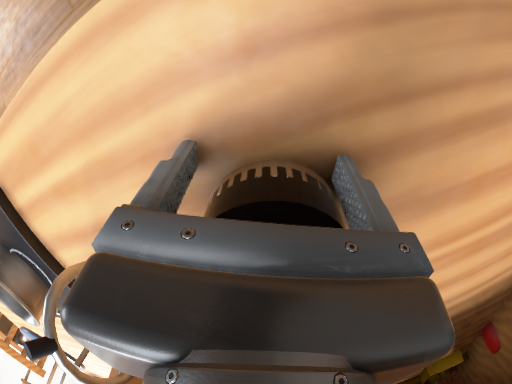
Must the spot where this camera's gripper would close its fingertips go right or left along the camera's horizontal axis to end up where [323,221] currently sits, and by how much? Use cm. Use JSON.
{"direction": "right", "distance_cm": 2.9}

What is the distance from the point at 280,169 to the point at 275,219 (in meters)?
0.036

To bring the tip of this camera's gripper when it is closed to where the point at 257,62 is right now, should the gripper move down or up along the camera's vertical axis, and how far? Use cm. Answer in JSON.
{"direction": "up", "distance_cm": 5.3}

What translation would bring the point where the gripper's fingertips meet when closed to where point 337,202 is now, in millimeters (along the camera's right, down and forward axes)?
(54, 29, 17)

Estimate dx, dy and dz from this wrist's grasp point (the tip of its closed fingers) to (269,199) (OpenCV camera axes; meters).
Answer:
(-0.001, 0.025, -0.039)

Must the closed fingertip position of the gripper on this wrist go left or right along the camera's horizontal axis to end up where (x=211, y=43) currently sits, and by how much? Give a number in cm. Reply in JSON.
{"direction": "left", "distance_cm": 3.3}

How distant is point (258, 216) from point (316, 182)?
0.157 feet

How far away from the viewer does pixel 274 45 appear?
0.124 m

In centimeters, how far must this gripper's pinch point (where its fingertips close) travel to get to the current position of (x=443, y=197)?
15.7

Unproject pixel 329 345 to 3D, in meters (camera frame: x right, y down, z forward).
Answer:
(0.016, 0.034, 0.046)

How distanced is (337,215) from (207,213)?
0.077 metres

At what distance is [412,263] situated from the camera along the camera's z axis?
0.220 feet

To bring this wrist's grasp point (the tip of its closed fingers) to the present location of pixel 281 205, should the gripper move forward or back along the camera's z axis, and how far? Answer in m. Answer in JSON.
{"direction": "back", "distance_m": 0.039}

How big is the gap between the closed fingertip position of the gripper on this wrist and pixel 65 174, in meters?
0.178

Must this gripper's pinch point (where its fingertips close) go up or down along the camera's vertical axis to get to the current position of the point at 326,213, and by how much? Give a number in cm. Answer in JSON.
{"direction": "down", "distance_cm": 3.3}

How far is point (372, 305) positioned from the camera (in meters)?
0.054

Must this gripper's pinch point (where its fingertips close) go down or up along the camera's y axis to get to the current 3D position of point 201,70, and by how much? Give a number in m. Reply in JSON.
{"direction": "up", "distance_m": 0.051}

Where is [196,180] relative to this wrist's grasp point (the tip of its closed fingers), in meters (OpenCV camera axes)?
(-0.050, 0.013, 0.012)

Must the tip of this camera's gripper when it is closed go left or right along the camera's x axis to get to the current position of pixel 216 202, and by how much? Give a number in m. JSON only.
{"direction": "left", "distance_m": 0.031}

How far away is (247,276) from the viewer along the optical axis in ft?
0.202
